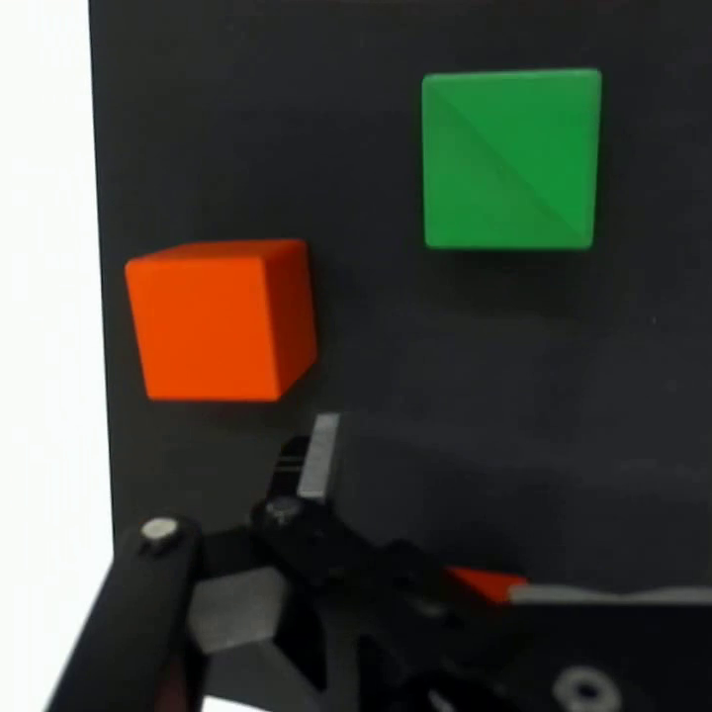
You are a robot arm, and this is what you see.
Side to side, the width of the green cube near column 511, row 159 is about 0.049 meters.
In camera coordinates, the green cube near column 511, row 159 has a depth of 0.193 meters.
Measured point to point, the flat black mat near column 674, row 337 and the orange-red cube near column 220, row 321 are 0.163 meters apart.
